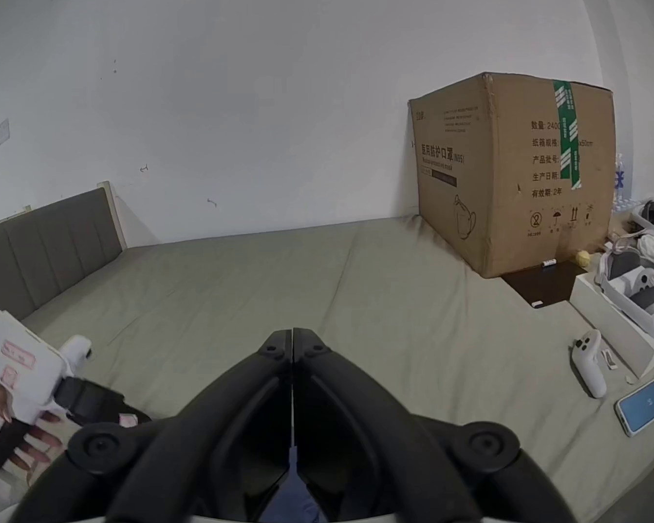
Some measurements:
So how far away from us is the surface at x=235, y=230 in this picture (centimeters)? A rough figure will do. 122 centimeters
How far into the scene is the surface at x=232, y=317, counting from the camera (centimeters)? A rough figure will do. 63 centimeters
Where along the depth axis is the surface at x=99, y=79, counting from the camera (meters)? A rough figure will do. 0.85 meters
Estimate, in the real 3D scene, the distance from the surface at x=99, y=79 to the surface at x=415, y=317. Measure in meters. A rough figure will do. 1.69 meters
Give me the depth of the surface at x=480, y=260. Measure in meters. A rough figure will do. 0.68 meters
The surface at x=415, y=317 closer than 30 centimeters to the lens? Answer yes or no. no
